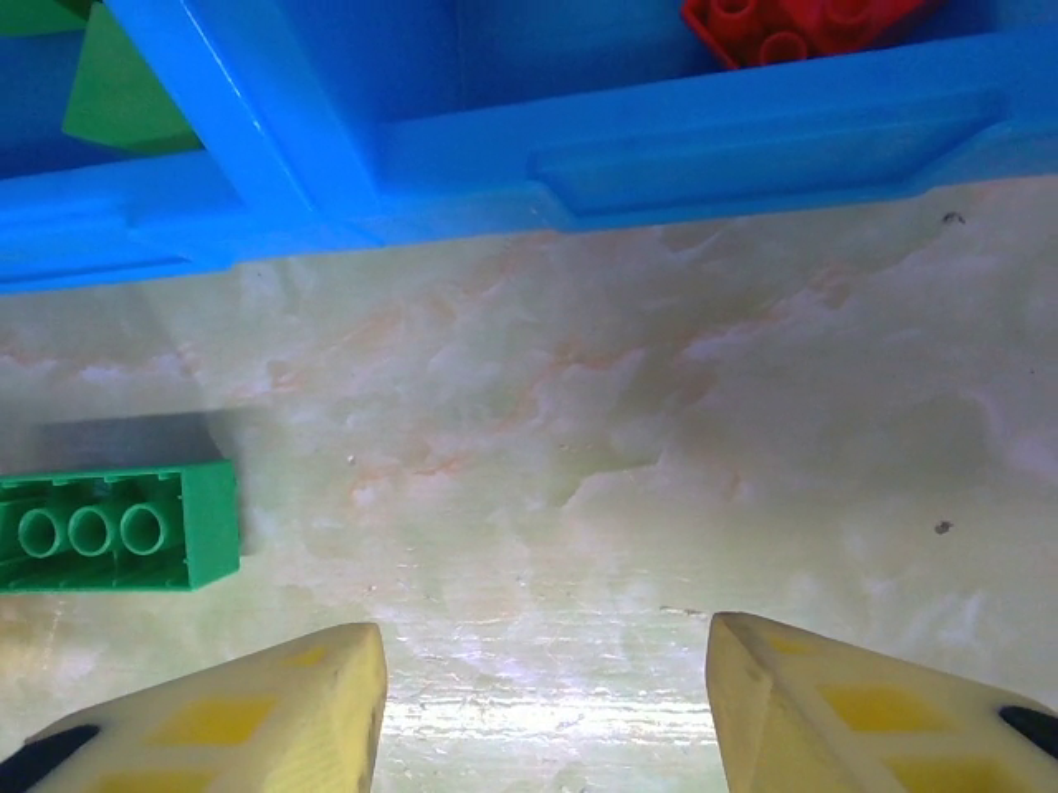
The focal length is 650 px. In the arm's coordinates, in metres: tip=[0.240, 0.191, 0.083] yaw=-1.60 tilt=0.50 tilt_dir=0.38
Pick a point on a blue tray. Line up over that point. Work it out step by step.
Blue tray: at (744, 157)
Where the gripper would land: (605, 544)
Offset right in the picture ≈ 0.032 m
Offset up in the picture ≈ 0.077 m
Picture right, in the arm's axes = (cos(yaw), sin(yaw)) = (cos(-1.60), sin(-1.60)) = (-0.029, -1.000)
Picture up, in the arm's axes = (-sin(yaw), cos(yaw)) = (1.000, -0.029)
Move = offset right × picture right + offset up × picture up = 0.032 × (-0.029, -1.000) + 0.077 × (1.000, -0.029) = (0.076, -0.034) m
Goal = tip + move = (0.240, 0.191) + (0.076, -0.034) = (0.316, 0.157) m
Length of the move = √(0.076² + (-0.034)²) = 0.083 m
Lined up already (within 0.02 m)? 0.083 ≥ 0.02, so no
